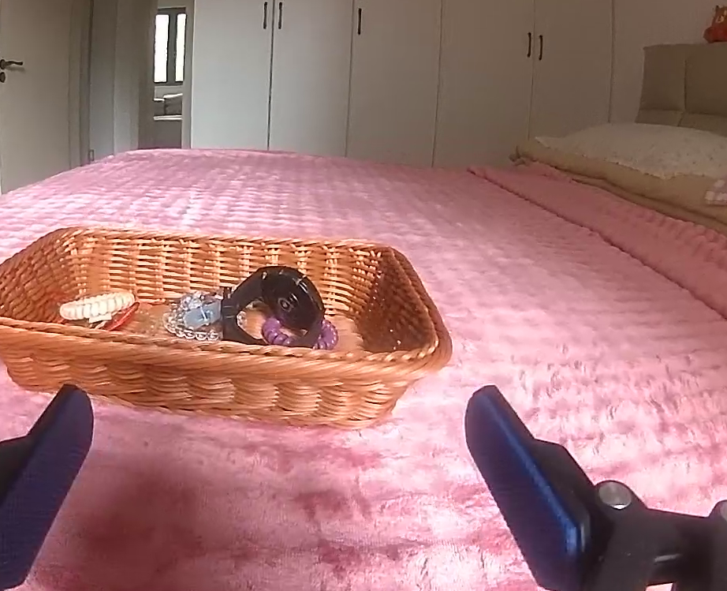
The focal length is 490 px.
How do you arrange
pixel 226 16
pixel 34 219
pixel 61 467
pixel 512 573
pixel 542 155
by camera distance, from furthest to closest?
1. pixel 226 16
2. pixel 542 155
3. pixel 34 219
4. pixel 512 573
5. pixel 61 467

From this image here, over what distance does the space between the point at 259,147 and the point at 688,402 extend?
6.819 feet

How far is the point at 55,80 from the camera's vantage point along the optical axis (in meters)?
2.228

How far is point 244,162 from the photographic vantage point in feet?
4.008

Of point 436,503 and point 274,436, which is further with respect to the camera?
point 274,436

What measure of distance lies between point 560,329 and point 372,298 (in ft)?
0.614

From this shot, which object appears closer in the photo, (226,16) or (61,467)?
(61,467)

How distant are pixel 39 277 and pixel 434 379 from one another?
300 millimetres

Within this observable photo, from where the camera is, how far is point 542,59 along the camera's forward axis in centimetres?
209.6

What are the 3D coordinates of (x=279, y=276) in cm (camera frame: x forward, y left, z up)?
(31.2, 5.4, 1.2)

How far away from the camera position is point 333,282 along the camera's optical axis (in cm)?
39.9

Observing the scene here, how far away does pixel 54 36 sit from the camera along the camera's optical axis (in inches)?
82.43

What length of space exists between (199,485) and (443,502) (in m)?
0.119

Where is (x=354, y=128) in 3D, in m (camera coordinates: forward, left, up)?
(2.138, 0.028, 0.761)

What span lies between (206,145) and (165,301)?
1.913m

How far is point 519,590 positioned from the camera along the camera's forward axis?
0.173 meters

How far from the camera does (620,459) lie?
0.259m

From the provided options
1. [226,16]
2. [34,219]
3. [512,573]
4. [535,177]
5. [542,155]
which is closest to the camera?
[512,573]

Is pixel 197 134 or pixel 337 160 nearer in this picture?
pixel 337 160

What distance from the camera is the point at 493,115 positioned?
85.86 inches

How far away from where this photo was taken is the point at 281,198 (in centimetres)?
82.1

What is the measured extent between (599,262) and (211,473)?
63.0 centimetres

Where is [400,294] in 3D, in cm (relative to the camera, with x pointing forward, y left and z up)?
(32.6, -2.5, 0.0)
